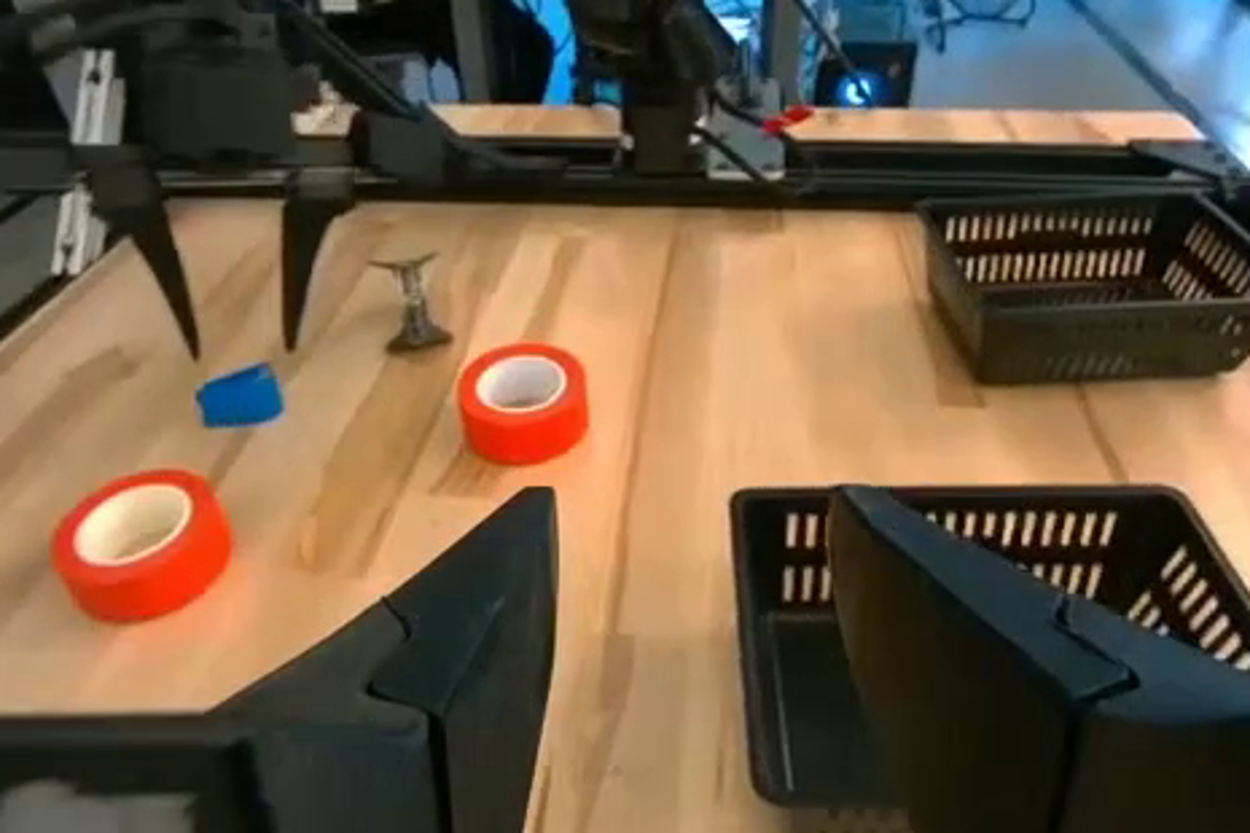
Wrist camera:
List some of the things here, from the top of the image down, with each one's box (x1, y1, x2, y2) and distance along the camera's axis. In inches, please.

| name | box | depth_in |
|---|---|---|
| red tape roll | [457, 344, 589, 465] | 16.7 |
| red tape roll | [51, 470, 231, 623] | 14.3 |

